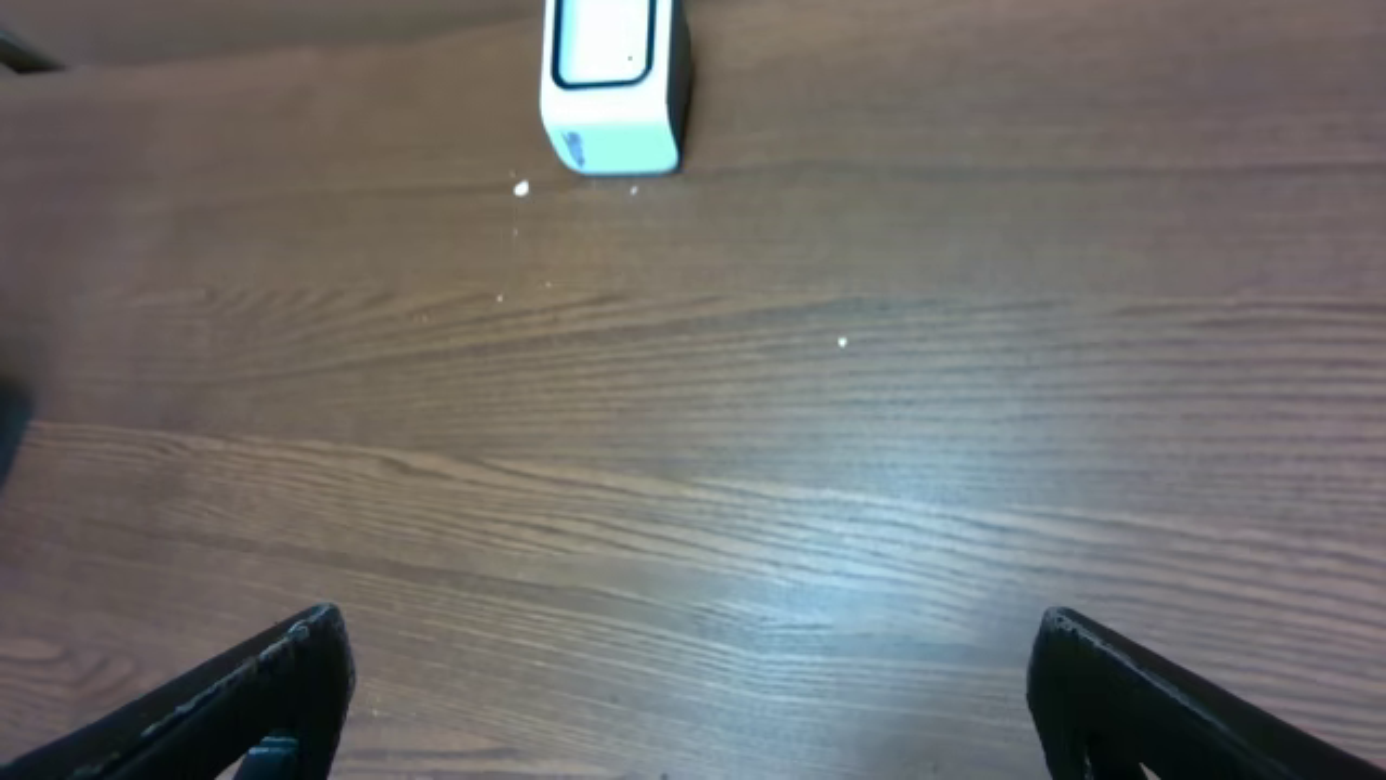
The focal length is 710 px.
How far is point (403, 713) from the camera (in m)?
0.42
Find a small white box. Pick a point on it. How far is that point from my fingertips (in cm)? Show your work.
Where the fingertips would meet: at (684, 645), depth ≈ 9.5 cm
Small white box: at (618, 50), depth ≈ 45.1 cm
Ahead = object depth - fingertip depth = 45.1 - 9.5 = 35.6 cm
Right of the fingertips ≈ -4.4 cm
Down from the fingertips ≈ -25.1 cm
Total distance = sqrt(ahead^2 + right^2 + down^2) = sqrt(35.6^2 + (-4.4)^2 + (-25.1)^2) = 43.8 cm
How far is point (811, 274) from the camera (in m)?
0.44
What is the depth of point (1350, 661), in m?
0.31
